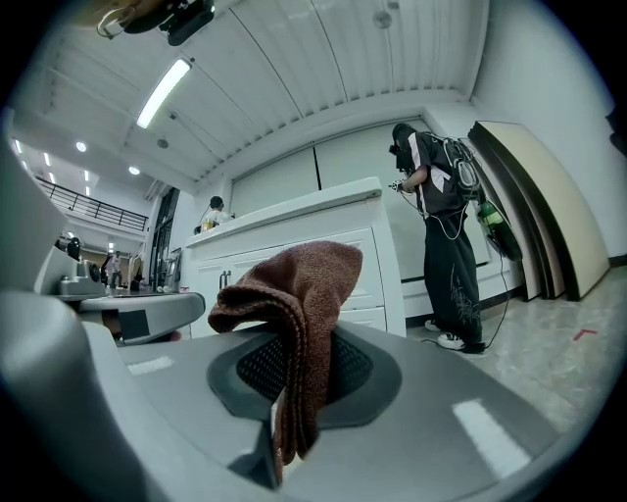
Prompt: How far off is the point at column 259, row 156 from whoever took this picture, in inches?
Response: The point at column 259, row 156 sits about 92.2 inches away.

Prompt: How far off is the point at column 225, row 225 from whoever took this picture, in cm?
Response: I'd say 59.2 centimetres.

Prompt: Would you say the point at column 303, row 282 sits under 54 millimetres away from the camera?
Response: No

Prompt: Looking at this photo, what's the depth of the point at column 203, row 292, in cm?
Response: Estimated at 62.4 centimetres.

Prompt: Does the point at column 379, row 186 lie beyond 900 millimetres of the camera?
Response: No

